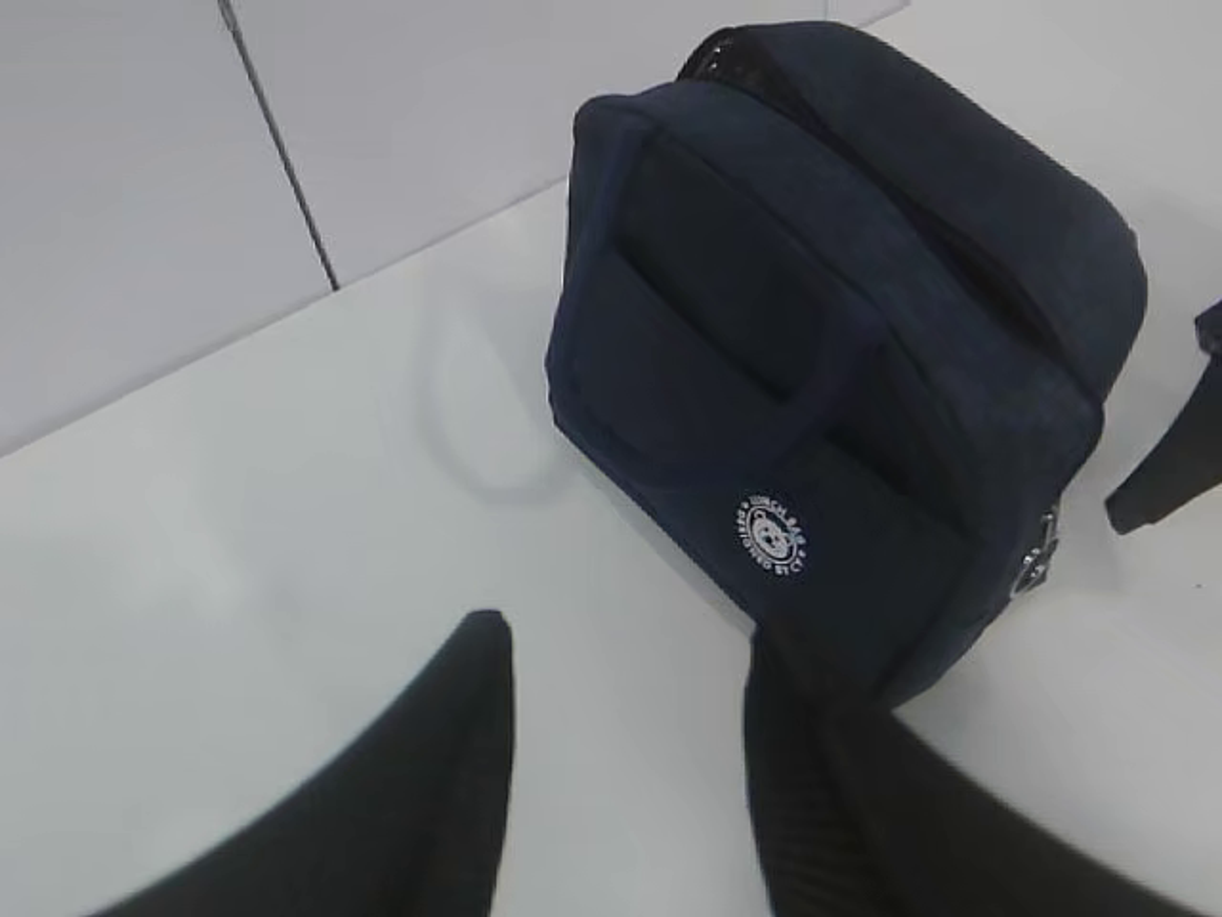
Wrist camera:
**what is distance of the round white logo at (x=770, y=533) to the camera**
371 millimeters.

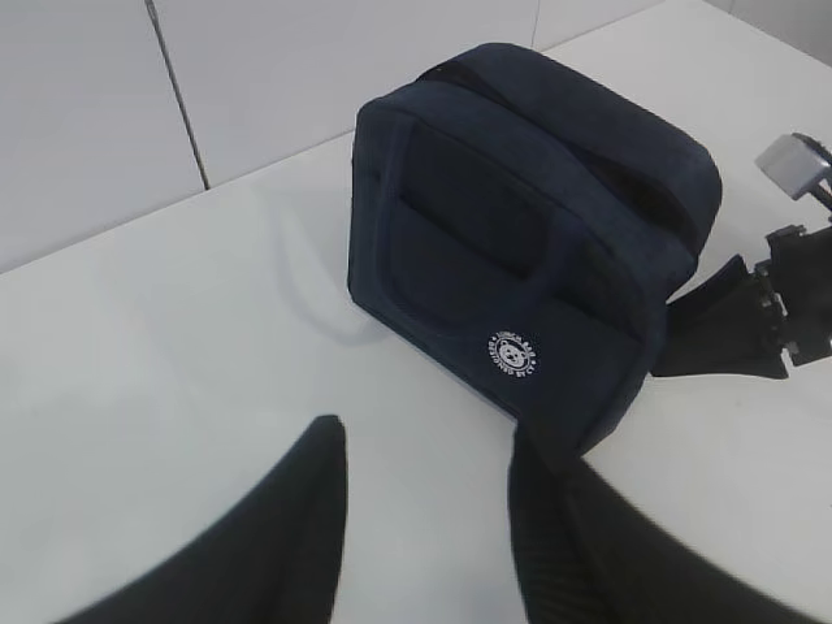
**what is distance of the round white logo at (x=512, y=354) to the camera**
411 millimeters.

